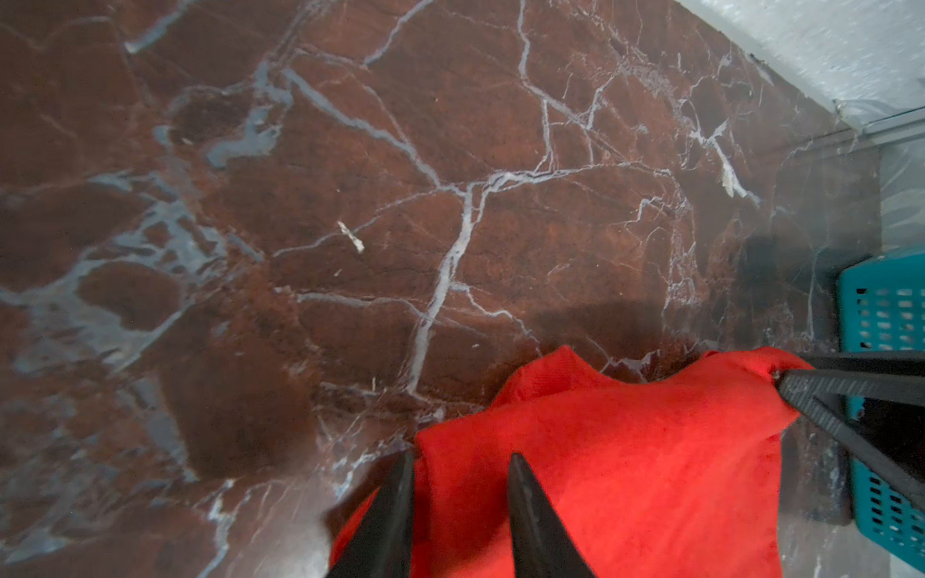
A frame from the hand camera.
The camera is 11.8 centimetres above the table.
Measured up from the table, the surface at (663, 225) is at 0.0 centimetres.
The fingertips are 3.4 centimetres off the table.
